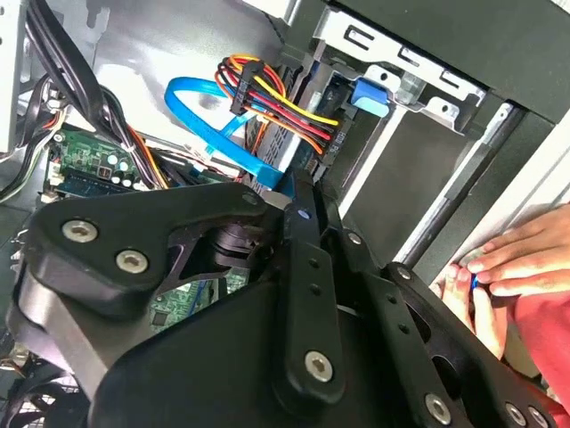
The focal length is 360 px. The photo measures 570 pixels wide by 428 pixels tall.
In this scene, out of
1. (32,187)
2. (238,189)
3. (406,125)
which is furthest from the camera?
(32,187)

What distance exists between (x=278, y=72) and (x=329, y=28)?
13.7 cm

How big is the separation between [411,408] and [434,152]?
180 millimetres

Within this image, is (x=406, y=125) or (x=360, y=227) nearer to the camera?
(x=406, y=125)

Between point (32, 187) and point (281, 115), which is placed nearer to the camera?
point (281, 115)

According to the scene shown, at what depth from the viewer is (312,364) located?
0.205 feet

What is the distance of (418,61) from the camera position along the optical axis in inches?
5.64

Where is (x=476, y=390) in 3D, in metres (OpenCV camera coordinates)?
(0.047, 0.043, 0.085)

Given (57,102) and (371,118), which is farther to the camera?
(57,102)

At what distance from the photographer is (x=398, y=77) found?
15.6 centimetres

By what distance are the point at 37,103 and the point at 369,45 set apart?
193mm

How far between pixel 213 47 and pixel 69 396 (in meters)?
0.337

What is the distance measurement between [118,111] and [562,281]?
0.447 meters

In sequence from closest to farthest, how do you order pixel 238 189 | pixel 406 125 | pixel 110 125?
pixel 238 189 → pixel 110 125 → pixel 406 125

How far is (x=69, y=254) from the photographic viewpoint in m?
0.063

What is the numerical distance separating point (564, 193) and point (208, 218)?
47.8 cm

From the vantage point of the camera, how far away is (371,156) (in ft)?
0.586

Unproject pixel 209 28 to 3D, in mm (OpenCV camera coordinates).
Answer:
(-58, -144, 275)

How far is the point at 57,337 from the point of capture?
66 mm

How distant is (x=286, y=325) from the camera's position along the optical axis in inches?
2.70

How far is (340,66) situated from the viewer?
0.161 m

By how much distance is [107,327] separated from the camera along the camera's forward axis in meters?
0.065

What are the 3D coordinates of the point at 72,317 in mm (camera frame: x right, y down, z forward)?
(-38, 19, 63)
